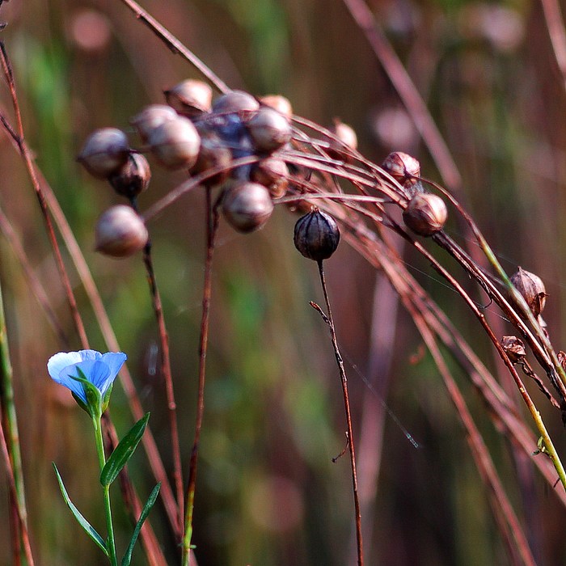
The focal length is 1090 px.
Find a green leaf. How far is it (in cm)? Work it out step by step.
Location: (80, 516)
Edge pixels: (53, 462), (107, 555)
Span in the image = √((107 - 53)² + (555 - 462)²) = 108 px
Physical span ≈ 1.8 cm
Depth = focal length × physical span / span in the image = 1090 × 1.8 / 108 = 18.2 cm
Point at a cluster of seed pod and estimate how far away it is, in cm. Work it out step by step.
Location: (214, 157)
Edge pixels: (82, 154), (418, 173)
Span in the image = √((418 - 82)² + (173 - 154)²) = 337 px
Physical span ≈ 5.3 cm
Depth = focal length × physical span / span in the image = 1090 × 5.3 / 337 = 17.1 cm
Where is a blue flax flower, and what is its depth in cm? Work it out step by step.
Location: (89, 369)
Edge pixels: (48, 371), (121, 366)
Span in the image = √((121 - 48)² + (371 - 366)²) = 73 px
Physical span ≈ 1.2 cm
Depth = focal length × physical span / span in the image = 1090 × 1.2 / 73 = 17.9 cm
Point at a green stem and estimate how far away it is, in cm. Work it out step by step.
Location: (105, 491)
Edge pixels: (97, 415), (115, 565)
Span in the image = √((115 - 97)² + (565 - 415)²) = 151 px
Physical span ≈ 2.5 cm
Depth = focal length × physical span / span in the image = 1090 × 2.5 / 151 = 18.0 cm
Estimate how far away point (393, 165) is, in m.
0.184
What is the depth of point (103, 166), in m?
0.170
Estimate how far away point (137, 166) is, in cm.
18.7
